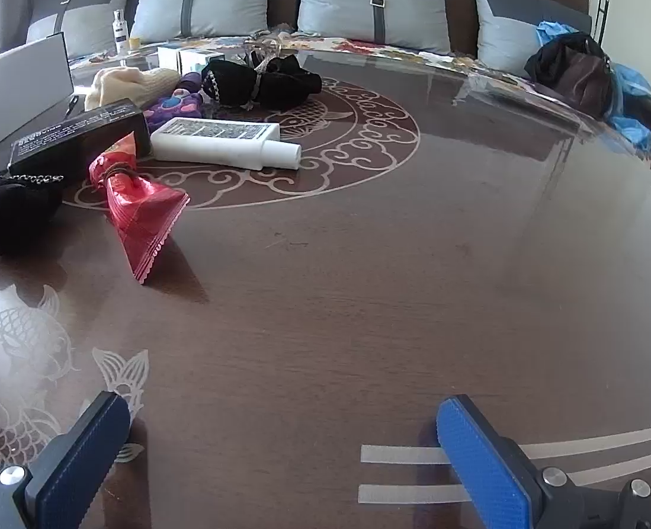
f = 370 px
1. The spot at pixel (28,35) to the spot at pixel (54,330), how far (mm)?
around 1874 mm
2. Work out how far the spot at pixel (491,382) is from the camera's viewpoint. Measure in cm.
around 12.6 cm
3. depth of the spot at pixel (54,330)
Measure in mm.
around 121 mm
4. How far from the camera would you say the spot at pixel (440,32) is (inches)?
around 43.5 in
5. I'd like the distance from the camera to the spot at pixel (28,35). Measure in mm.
around 1001 mm
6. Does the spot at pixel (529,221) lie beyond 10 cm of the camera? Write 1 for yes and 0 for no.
1
